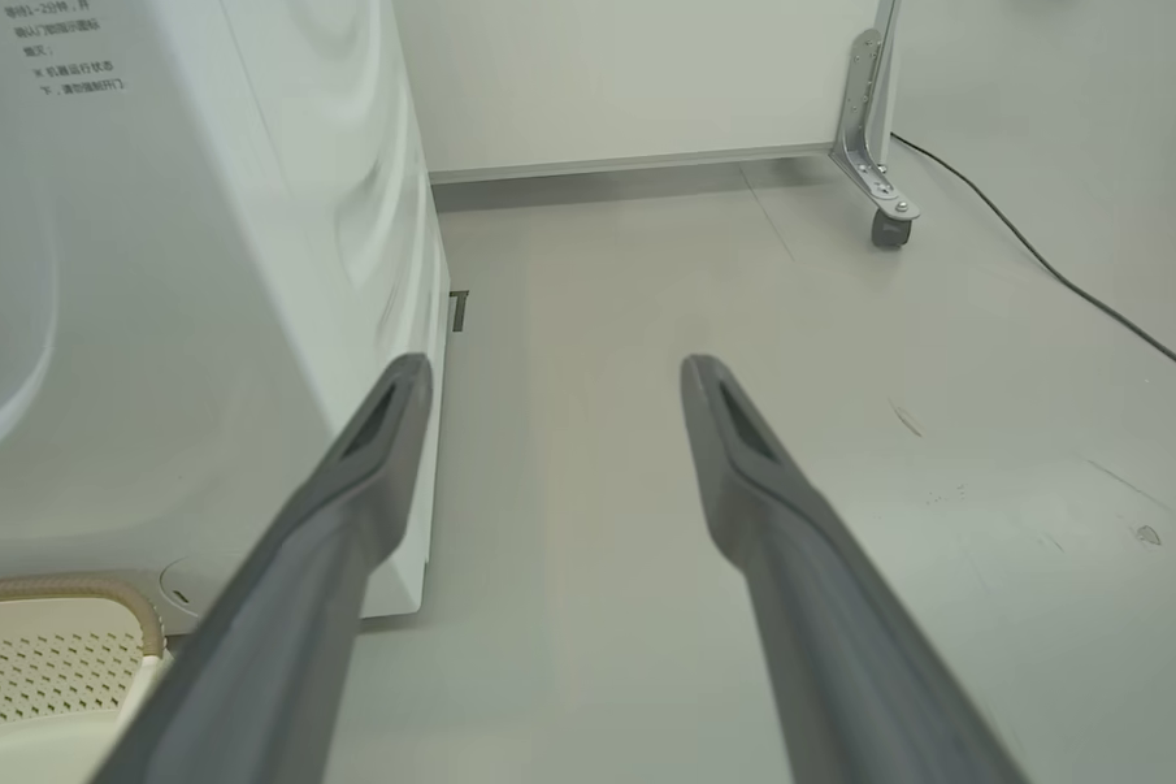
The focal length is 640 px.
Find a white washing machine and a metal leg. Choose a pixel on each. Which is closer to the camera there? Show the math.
White washing machine: pixel (78, 34), depth ~ 20.7 cm
Metal leg: pixel (851, 151), depth ~ 88.6 cm
Comparison: 20.7 < 88.6
Closer: white washing machine
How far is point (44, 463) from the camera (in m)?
0.337
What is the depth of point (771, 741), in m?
0.408
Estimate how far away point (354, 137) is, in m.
0.435
